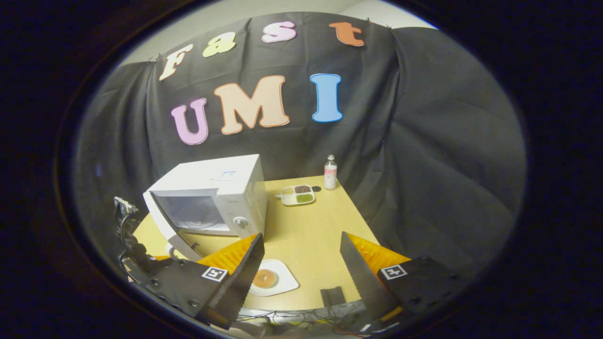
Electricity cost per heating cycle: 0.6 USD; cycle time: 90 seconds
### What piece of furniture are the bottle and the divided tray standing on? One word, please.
Table

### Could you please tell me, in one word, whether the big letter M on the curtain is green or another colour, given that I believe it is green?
Orange

### Which is further into the scene, the little bottle near (331, 172) or the white microwave near (221, 181)?
The little bottle is deeper.

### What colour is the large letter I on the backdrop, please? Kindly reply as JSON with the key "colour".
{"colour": "blue"}

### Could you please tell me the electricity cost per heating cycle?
The electricity cost per heating cycle is 0.6 USD.

